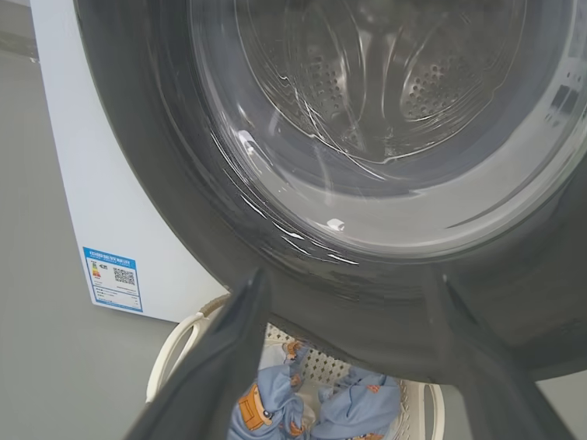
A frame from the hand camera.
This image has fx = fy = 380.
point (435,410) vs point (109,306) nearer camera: Point (435,410)
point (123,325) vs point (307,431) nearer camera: Point (307,431)
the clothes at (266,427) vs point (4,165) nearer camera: The clothes at (266,427)
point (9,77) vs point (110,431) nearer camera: Point (110,431)
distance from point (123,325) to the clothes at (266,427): 277 mm
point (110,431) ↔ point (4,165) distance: 587 mm
